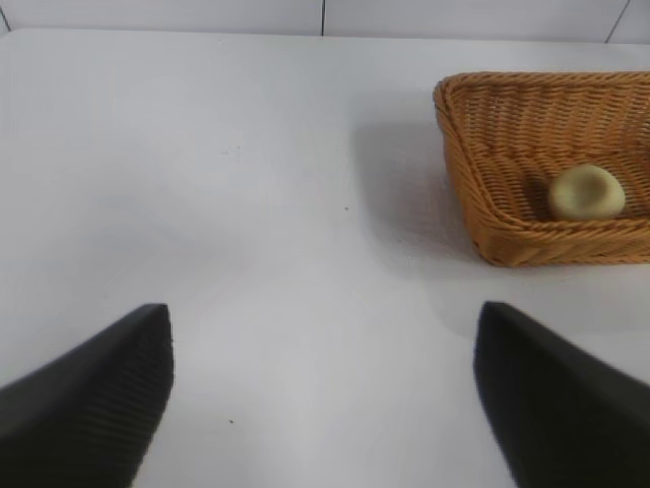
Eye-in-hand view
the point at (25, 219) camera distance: 46 cm
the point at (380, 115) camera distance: 58 cm
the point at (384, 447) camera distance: 35 cm
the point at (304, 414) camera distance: 36 cm
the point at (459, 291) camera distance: 44 cm
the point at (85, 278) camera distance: 42 cm
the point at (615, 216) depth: 45 cm
